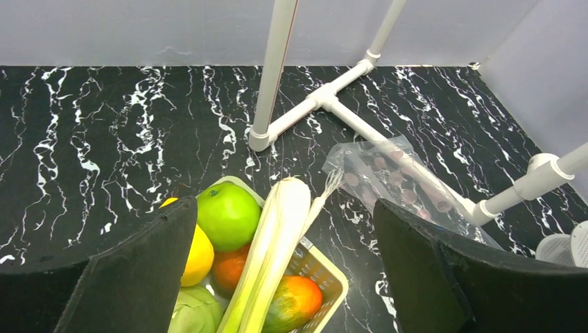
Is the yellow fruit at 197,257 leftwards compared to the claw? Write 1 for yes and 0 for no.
1
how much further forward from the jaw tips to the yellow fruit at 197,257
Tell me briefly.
Roughly 1.5 inches.
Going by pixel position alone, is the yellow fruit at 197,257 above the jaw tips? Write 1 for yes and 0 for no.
0.
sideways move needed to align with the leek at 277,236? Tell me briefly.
0.4 inches to the left, more or less.
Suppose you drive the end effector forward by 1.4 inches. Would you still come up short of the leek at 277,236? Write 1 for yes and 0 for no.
1
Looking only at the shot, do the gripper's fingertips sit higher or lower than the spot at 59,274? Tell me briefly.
In the shot, the gripper's fingertips appear higher than the spot at 59,274.
